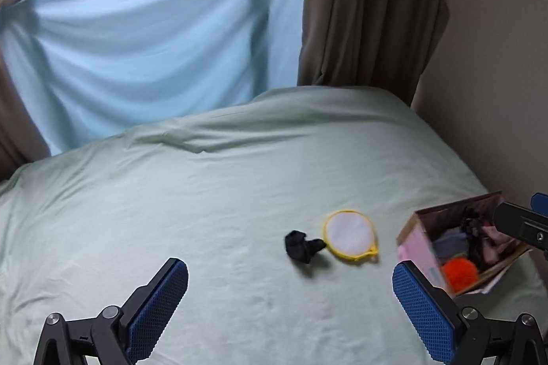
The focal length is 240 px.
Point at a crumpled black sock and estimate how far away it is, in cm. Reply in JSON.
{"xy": [304, 247], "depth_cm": 39.5}
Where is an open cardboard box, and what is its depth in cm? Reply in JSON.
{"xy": [416, 245], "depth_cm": 37.5}
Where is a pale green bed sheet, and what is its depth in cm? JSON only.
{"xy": [220, 195], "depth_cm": 49.0}
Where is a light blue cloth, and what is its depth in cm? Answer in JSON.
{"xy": [141, 53], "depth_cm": 60.6}
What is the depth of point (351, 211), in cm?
46.7
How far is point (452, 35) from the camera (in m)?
0.580
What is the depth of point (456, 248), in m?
0.361
